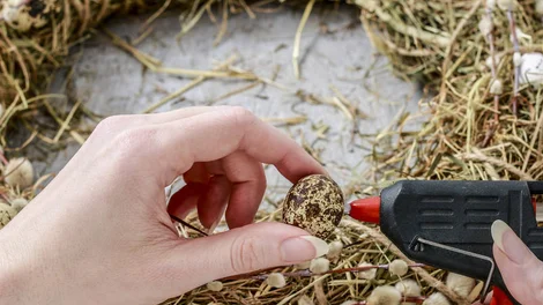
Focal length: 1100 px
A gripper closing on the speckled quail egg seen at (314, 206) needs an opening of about 2.5 cm.
